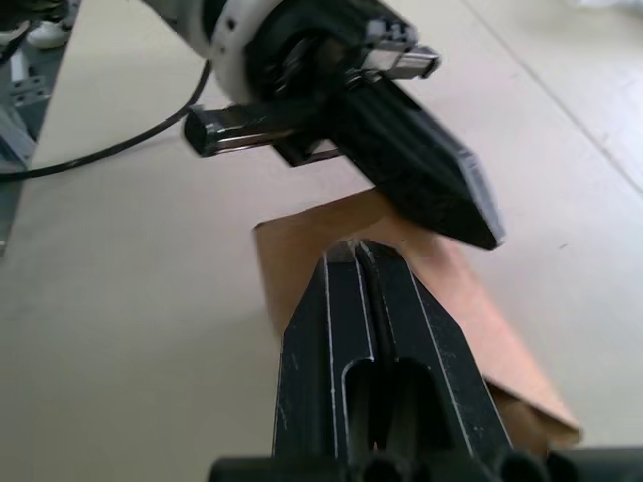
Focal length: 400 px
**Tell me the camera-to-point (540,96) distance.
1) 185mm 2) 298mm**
2)

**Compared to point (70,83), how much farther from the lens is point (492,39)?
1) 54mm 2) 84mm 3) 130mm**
1)

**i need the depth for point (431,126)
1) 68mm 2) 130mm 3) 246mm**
2)

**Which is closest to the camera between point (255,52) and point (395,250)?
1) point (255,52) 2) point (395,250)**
2)

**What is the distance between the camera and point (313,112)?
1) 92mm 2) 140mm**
2)

